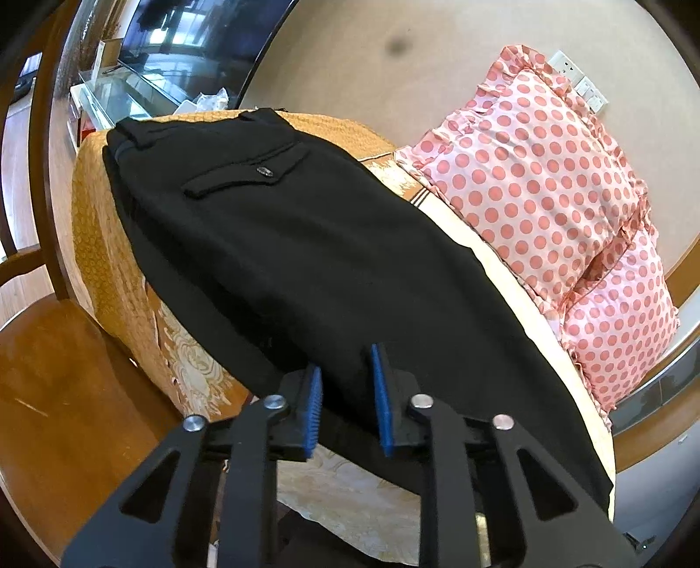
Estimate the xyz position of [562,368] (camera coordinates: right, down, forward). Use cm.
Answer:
(40.0, 15.5, 37.1)

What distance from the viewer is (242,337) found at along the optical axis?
0.11 m

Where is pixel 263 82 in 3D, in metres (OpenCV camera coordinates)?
(-0.266, -0.624, 0.620)

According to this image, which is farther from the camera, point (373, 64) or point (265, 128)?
point (373, 64)

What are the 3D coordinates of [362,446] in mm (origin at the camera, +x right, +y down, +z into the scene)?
(6, 72, 105)

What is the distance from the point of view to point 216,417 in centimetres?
16.1

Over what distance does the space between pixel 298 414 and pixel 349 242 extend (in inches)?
4.54

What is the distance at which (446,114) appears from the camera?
505 mm

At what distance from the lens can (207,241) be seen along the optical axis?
10.8 centimetres

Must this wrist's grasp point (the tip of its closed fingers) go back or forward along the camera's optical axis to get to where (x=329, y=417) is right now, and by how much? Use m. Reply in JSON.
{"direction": "back", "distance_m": 0.024}

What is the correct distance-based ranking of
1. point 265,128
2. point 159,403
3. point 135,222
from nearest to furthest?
point 135,222, point 265,128, point 159,403

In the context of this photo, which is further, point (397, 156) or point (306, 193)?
point (397, 156)

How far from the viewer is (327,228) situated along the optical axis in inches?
6.35

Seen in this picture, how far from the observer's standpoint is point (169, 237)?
10.9 cm

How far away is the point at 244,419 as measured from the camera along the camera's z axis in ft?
0.21

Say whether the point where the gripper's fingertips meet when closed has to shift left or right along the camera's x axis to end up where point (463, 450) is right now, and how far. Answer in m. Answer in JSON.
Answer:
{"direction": "right", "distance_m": 0.029}

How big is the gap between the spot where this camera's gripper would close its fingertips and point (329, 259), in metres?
0.06

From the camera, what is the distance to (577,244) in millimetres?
407

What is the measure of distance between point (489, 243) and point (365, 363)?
0.46 m

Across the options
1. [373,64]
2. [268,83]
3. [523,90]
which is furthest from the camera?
[268,83]

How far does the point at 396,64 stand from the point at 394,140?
21.2 cm

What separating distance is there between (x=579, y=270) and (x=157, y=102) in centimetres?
138.2

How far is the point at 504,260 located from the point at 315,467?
19.50 inches

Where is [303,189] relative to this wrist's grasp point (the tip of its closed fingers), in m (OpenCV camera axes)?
(-0.032, -0.103, 0.050)

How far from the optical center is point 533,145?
14.94 inches

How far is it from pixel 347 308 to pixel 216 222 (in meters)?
0.08
